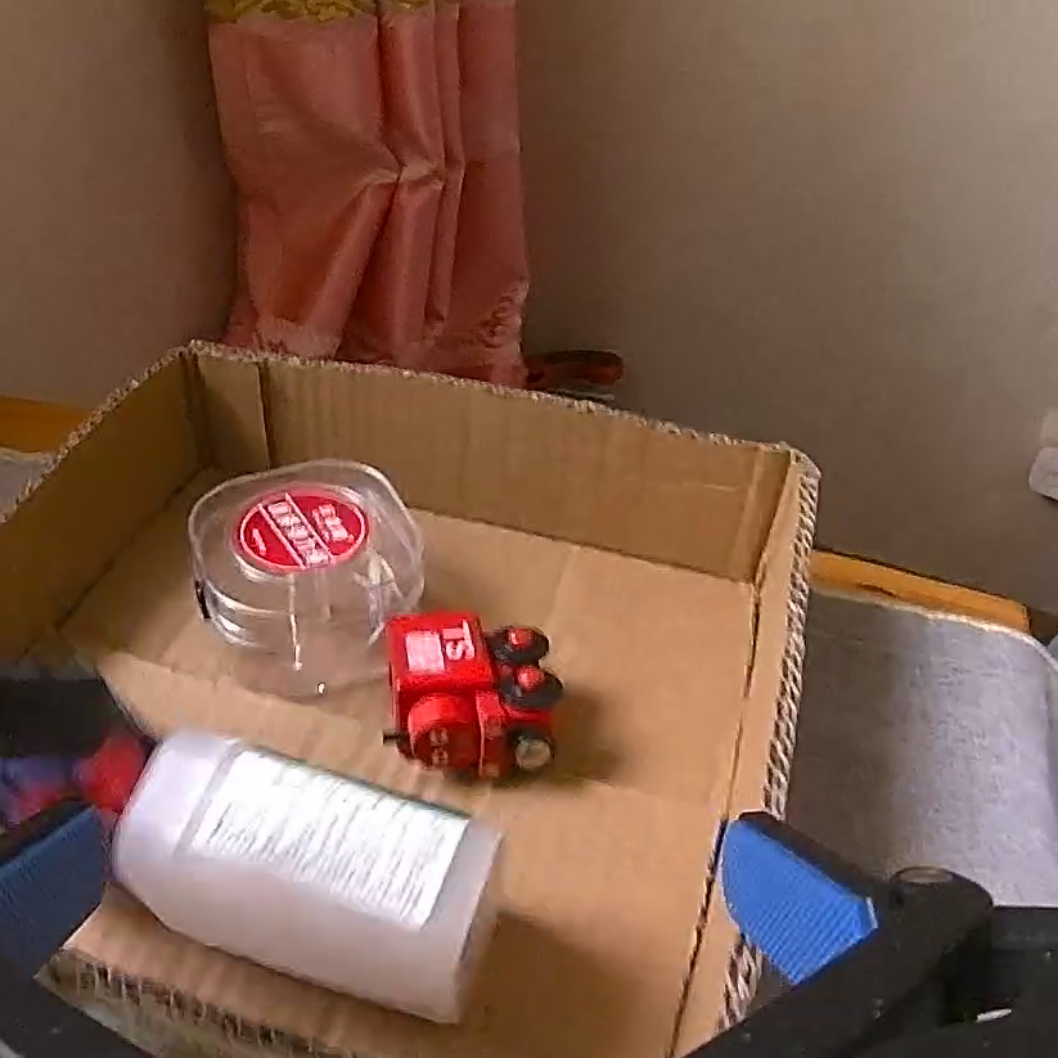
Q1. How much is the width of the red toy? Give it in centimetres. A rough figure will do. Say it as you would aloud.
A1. five centimetres

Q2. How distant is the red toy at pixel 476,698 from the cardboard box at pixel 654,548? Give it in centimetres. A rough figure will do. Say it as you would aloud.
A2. twelve centimetres

